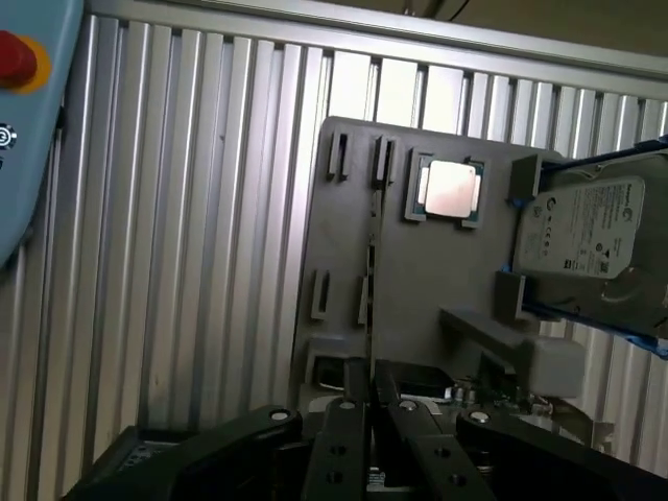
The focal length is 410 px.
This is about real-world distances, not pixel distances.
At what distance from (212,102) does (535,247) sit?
0.28 metres

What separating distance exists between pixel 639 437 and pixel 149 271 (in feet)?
1.50

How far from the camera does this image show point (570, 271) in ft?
0.89

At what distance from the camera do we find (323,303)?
324 millimetres

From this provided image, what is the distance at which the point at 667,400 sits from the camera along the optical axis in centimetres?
37.5

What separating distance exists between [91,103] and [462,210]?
30.3cm

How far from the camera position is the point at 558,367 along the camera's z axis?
8.11 inches

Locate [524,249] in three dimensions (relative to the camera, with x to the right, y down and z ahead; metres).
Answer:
(0.151, -0.004, 0.324)

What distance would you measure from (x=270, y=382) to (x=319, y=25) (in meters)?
0.29

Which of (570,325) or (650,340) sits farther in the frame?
(570,325)

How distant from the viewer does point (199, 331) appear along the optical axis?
33.1 cm

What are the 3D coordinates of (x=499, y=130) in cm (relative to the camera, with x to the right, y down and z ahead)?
(14.2, -10.6, 34.8)

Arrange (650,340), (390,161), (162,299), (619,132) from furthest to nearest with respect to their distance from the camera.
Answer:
(619,132)
(162,299)
(390,161)
(650,340)

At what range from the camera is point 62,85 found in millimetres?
278

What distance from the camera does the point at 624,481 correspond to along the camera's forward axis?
0.242 feet

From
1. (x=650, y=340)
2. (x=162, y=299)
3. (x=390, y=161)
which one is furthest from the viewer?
(x=162, y=299)

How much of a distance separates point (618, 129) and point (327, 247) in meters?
0.28

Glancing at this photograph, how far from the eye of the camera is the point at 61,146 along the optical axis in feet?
1.04

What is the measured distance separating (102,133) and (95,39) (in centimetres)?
7.2

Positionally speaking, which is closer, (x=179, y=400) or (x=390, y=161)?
(x=390, y=161)

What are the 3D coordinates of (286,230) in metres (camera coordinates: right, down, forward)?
(-0.038, -0.021, 0.336)

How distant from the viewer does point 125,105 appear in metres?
0.32

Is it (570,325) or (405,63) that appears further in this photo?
(570,325)
